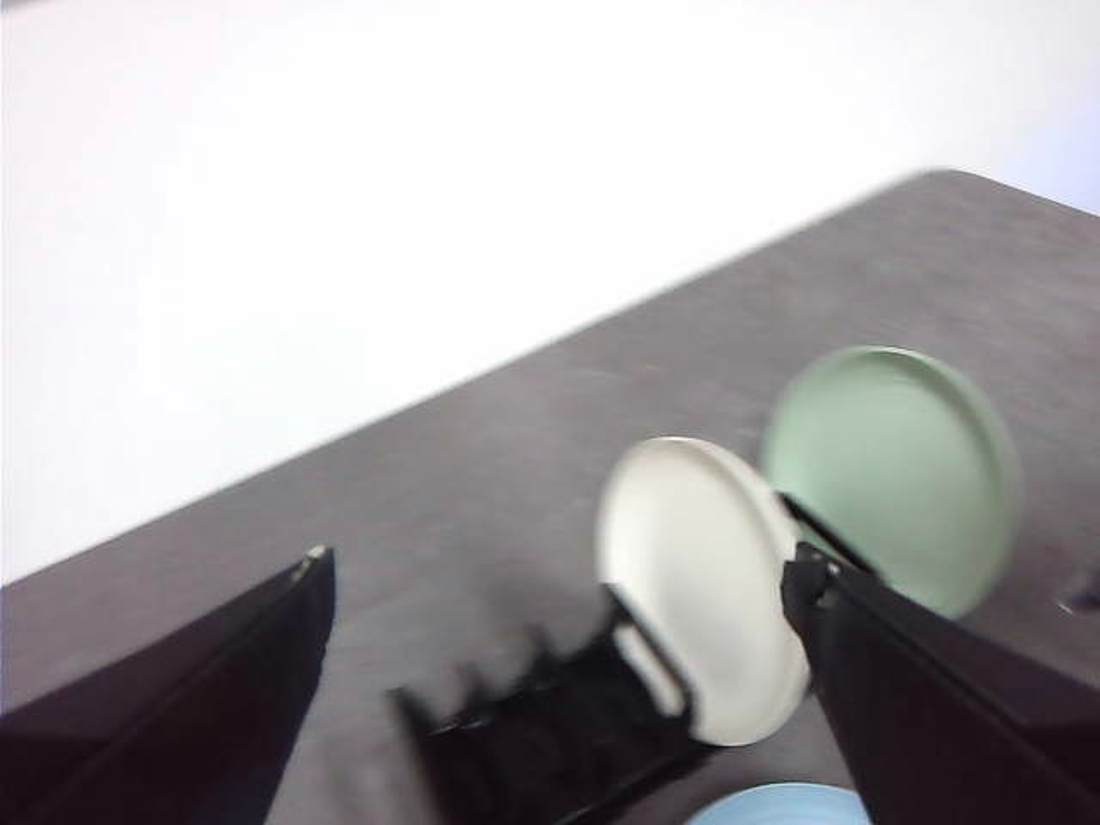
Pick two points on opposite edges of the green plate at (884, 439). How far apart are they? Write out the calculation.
True span ≈ 18.9 cm
Edge pixels: (802, 374), (1010, 551)
Apparent span = √((1010 − 802)² + (551 − 374)²) = 273 px
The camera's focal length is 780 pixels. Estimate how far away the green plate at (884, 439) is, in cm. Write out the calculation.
Depth = focal length × true span / apparent span = 780 × 18.9 / 273 = 54.0 cm
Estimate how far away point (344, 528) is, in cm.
76.4
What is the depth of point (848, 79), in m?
0.954
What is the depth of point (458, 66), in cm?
73.1
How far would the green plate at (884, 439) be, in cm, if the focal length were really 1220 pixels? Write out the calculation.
Depth = focal length × true span / apparent span = 1220 × 18.9 / 273 = 84.5 cm
